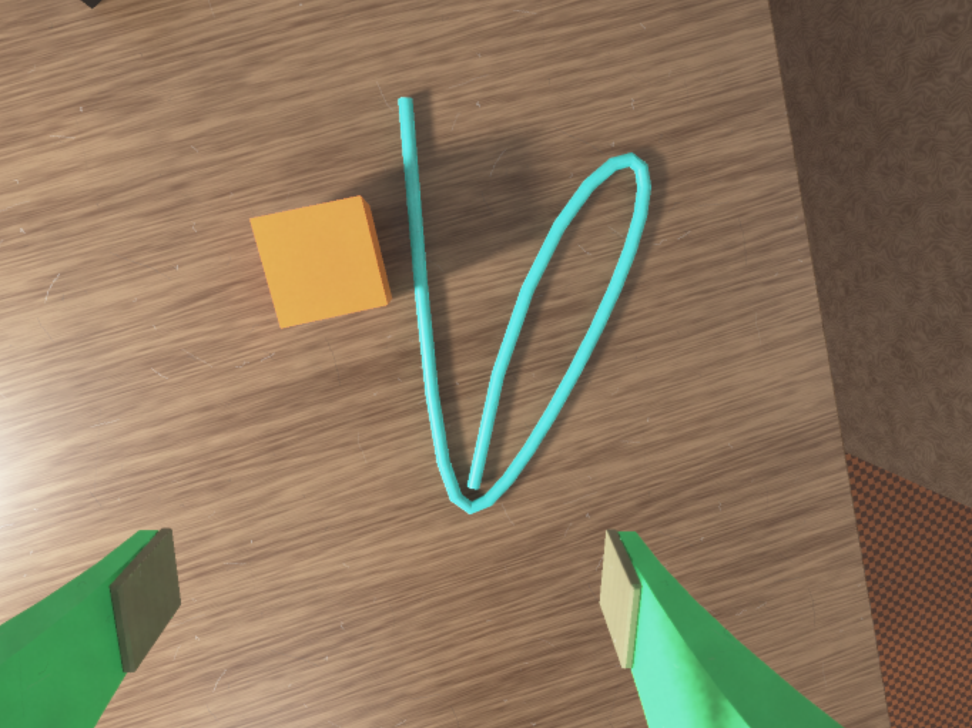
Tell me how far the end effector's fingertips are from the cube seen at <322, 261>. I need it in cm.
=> 17.4
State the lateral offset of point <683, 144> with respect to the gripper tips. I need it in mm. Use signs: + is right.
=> 125
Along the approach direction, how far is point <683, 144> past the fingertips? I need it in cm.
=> 22.5
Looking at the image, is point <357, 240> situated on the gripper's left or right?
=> left
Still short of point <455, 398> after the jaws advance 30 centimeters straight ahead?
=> no
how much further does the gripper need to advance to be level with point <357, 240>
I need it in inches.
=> 6.5
